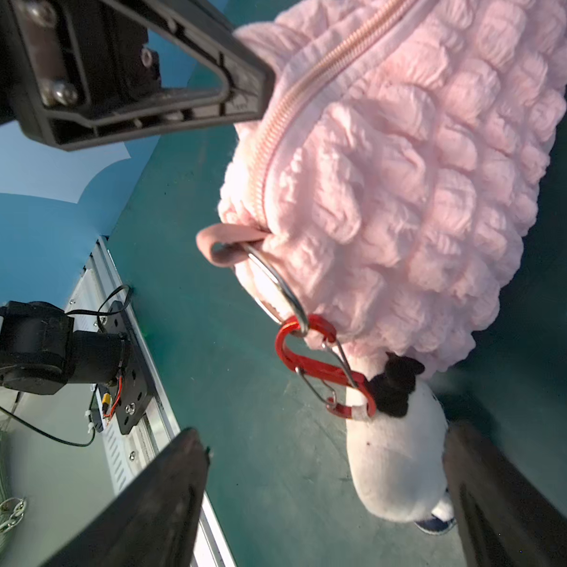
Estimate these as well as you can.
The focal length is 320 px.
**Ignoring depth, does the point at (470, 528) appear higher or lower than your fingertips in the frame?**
lower

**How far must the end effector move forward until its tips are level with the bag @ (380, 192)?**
2.2 inches

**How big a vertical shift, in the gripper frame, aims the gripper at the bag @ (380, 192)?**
up by 2.3 inches

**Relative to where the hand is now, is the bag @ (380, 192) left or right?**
right

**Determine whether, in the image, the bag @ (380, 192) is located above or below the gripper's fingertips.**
above

